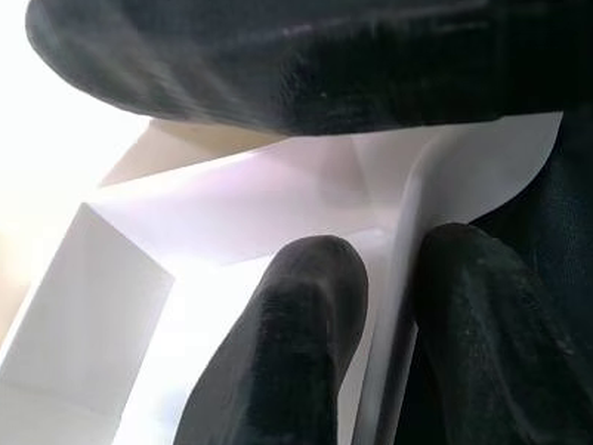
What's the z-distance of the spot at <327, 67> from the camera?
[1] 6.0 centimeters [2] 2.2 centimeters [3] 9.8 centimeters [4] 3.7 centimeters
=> 1
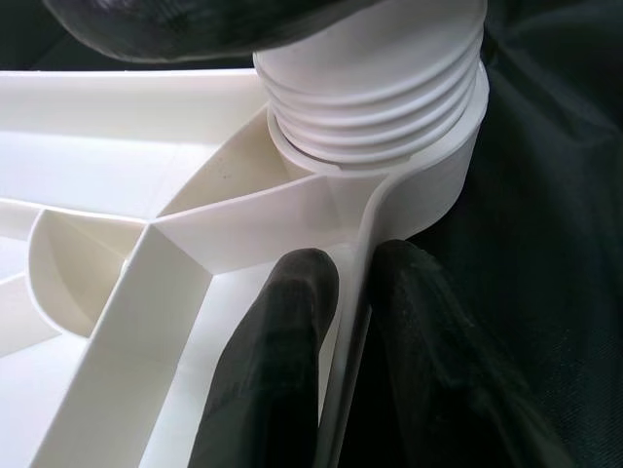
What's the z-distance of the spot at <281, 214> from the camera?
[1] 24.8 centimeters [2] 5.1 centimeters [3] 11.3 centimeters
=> 3
